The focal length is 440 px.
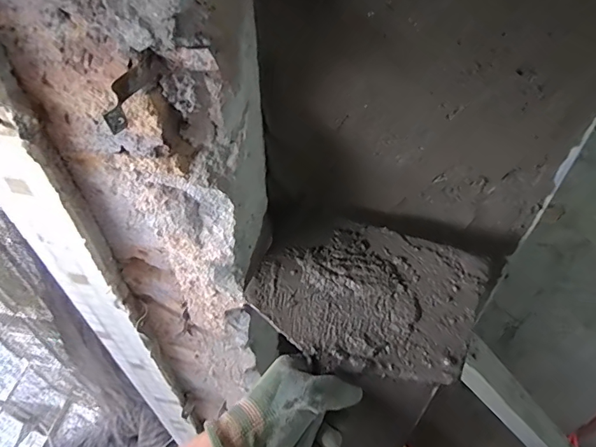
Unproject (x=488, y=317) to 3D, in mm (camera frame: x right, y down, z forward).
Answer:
(703, 346, 1633)

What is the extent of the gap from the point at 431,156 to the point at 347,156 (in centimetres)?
9.6

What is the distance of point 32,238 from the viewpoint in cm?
49.6

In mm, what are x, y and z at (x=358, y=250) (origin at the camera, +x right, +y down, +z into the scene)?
(72, 32, 527)

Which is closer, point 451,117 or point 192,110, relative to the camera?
point 192,110

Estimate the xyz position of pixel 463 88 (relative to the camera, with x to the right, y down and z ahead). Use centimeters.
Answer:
(16.1, -13.2, 43.1)

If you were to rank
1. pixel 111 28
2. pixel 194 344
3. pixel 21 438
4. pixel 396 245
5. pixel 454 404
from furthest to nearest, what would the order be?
pixel 454 404 → pixel 21 438 → pixel 194 344 → pixel 396 245 → pixel 111 28

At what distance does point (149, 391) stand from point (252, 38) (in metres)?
0.712

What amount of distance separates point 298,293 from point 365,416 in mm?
886

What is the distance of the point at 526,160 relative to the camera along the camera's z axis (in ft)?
1.557

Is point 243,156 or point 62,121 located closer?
point 62,121

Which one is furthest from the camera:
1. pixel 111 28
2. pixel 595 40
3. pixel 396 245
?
pixel 396 245

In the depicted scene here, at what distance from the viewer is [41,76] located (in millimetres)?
359

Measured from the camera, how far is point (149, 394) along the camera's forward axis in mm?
863

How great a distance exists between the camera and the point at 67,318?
836 mm

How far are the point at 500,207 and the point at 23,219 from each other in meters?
0.539

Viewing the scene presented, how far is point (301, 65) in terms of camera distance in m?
0.449

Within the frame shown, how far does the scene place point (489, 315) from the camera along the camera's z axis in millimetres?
1627

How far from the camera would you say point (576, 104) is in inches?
16.36

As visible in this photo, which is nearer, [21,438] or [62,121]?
[62,121]

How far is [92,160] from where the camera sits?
1.403ft

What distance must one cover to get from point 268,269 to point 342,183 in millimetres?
143

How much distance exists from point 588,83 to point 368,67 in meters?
0.198
